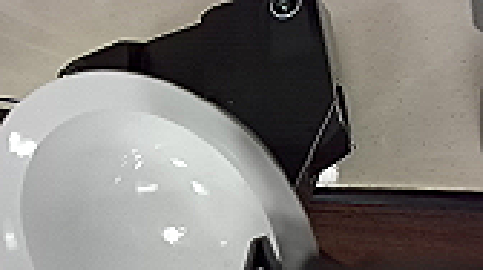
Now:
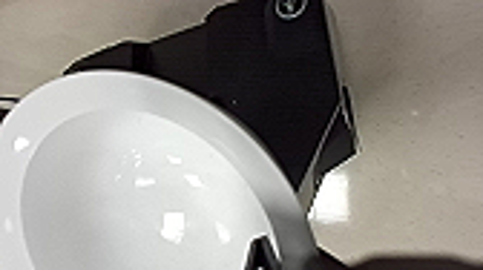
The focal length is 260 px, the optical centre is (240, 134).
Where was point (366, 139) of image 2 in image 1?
[360, 137]
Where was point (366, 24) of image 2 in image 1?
[360, 24]
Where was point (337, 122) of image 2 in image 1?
[331, 120]
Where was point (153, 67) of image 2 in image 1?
[150, 67]
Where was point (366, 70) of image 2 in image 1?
[360, 70]
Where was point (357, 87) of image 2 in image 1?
[352, 87]
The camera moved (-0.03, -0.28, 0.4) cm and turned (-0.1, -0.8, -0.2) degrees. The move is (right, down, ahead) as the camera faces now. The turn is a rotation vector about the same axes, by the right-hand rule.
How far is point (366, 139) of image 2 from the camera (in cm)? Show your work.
Match in image 1: (360, 137)
Lens distortion: small
With the camera's turn undone = (360, 137) rotated by (0.1, 0.8, 0.2) degrees = (364, 137)
Parallax in x = 364 − 366 = -2 px, too small to triangulate
Depth ≈ 67.3 cm
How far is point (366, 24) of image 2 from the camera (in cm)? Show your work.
Match in image 1: (360, 24)
Lens distortion: small
With the camera's turn undone = (360, 24) rotated by (0.1, 0.8, 0.2) degrees = (365, 23)
Parallax in x = 365 − 366 = -1 px, too small to triangulate
Depth ≈ 60.5 cm
